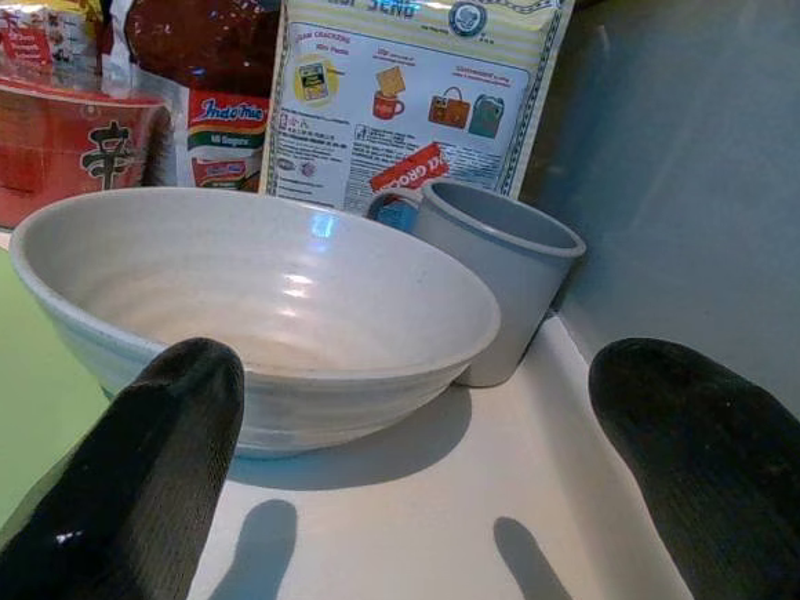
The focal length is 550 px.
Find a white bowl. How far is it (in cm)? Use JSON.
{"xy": [351, 320], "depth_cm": 26.4}
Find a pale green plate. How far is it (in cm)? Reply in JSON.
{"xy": [20, 400], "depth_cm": 18.8}
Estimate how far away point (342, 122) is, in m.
0.306
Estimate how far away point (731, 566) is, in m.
0.069
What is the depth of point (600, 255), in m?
0.266
